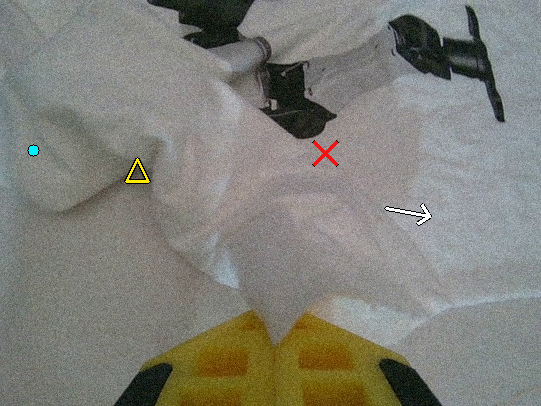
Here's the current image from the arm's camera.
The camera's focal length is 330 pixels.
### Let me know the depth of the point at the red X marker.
Maybe 9.5 in.

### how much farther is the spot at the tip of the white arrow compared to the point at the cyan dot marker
Around 2.5 in deeper.

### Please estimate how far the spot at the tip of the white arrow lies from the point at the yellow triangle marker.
approx 8.2 in

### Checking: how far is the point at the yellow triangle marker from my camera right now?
Depth: 8.3 in.

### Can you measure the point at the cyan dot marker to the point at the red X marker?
roughly 7.1 in

